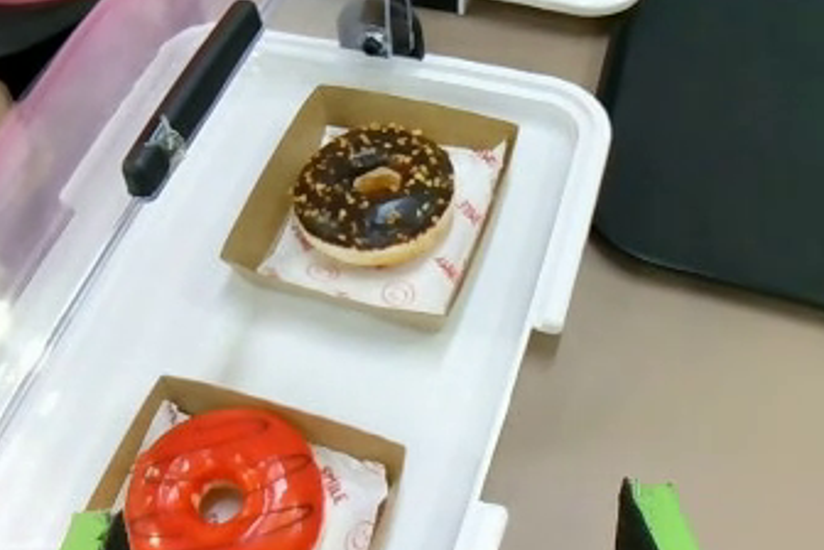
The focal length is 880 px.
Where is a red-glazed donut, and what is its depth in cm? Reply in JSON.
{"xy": [253, 457], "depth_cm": 39.8}
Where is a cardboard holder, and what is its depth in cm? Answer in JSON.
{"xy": [334, 104], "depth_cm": 54.2}
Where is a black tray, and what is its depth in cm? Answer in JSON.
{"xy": [776, 89], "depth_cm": 55.2}
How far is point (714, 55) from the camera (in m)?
0.575
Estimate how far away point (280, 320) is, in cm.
48.1
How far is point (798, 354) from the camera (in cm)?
44.1
